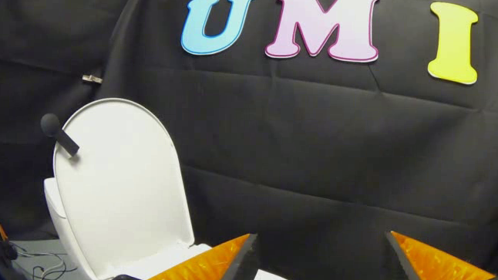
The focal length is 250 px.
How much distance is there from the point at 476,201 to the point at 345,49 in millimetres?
647

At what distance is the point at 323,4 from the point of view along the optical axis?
689 millimetres

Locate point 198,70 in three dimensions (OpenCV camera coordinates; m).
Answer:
(-0.199, -0.287, 0.898)

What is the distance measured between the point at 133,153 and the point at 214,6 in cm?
72.9

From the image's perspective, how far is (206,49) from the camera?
889mm

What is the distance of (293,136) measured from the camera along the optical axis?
724mm

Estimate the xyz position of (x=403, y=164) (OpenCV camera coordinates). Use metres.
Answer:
(0.404, 0.079, 0.581)

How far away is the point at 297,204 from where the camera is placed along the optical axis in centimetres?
71.8

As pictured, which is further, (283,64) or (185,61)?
(185,61)

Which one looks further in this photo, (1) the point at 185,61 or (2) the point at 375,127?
(1) the point at 185,61

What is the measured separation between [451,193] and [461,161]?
0.352ft

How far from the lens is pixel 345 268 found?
64.9cm

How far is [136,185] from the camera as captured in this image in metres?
0.565

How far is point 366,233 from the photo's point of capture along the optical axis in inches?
24.52

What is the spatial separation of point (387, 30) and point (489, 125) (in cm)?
44.4

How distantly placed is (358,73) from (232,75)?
15.95 inches

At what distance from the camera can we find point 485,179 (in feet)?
1.524

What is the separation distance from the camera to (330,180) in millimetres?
673

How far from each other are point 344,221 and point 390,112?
384 mm

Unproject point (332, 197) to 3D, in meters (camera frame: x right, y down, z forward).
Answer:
(0.229, 0.188, 0.669)
